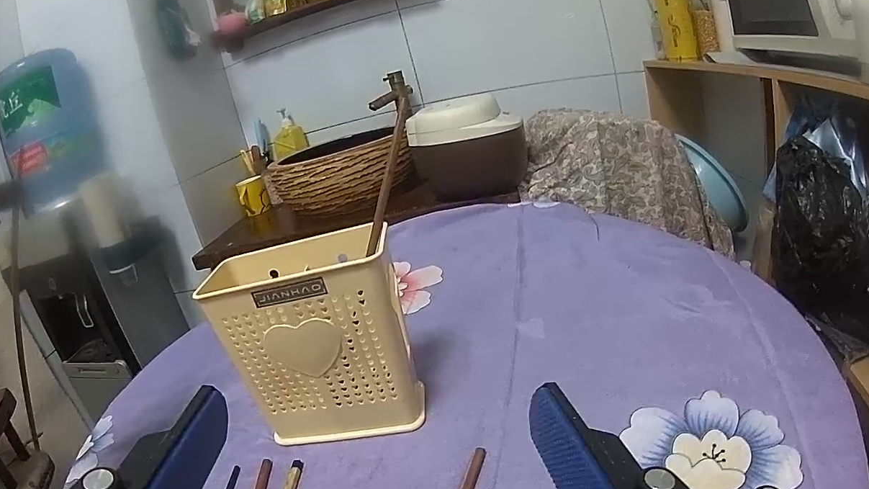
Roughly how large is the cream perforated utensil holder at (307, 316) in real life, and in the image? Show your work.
Actual span ≈ 16.8 cm
Edges: (285, 244), (331, 440)
Span in the image = √((331 - 285)² + (440 - 244)²) = 201 px
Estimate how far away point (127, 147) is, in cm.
102.1
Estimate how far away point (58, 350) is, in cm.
102.6
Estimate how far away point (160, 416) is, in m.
0.43
